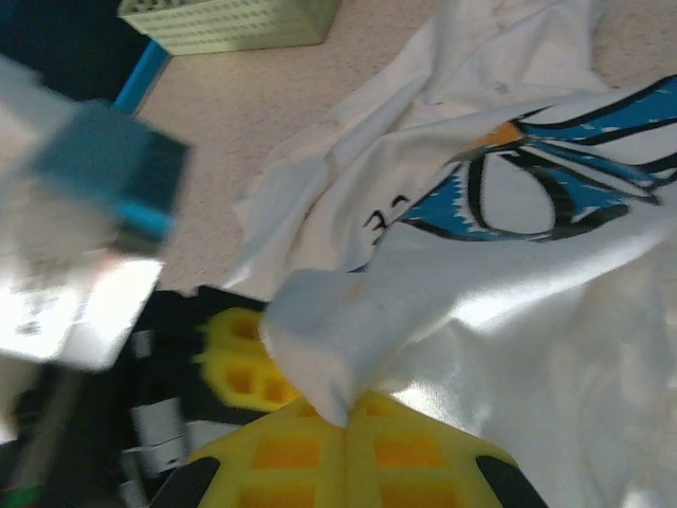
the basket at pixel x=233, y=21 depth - 47cm.
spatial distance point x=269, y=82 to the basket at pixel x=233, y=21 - 8cm.
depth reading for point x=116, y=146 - 8cm.
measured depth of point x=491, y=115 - 33cm.
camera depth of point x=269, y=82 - 48cm.
